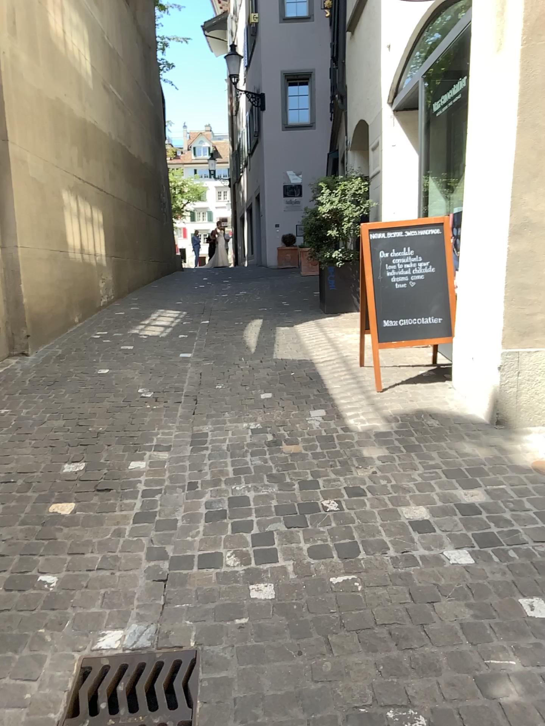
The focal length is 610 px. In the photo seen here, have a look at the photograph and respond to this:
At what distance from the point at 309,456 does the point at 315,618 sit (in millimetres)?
1279

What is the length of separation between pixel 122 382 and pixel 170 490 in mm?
1893

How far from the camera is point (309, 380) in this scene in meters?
4.65

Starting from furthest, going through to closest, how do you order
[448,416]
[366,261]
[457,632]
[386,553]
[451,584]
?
[366,261]
[448,416]
[386,553]
[451,584]
[457,632]

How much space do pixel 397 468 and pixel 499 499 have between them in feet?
1.75

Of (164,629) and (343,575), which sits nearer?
(164,629)

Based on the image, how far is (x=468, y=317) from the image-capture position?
3672mm

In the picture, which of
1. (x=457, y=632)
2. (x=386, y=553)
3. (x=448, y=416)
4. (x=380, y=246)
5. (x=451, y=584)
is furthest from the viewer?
(x=380, y=246)

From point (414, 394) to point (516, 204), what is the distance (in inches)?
55.6

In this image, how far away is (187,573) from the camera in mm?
2338

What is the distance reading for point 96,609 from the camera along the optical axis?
2145mm

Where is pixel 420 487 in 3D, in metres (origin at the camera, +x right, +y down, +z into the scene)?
(0.70, 0.61, 2.90)

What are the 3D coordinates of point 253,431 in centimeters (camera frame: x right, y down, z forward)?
(-13, 43, 369)

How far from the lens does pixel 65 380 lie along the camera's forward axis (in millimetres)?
4715

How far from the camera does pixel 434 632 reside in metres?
1.98

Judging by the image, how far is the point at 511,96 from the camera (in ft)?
10.8

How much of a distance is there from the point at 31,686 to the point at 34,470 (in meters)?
1.53

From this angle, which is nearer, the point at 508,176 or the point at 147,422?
the point at 508,176

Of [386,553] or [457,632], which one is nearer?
[457,632]

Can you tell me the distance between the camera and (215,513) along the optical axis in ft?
9.02

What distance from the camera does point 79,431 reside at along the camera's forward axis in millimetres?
3711

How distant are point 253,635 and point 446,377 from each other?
2.96 metres

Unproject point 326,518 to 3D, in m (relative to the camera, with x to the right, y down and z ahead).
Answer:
(0.23, 0.70, 2.67)
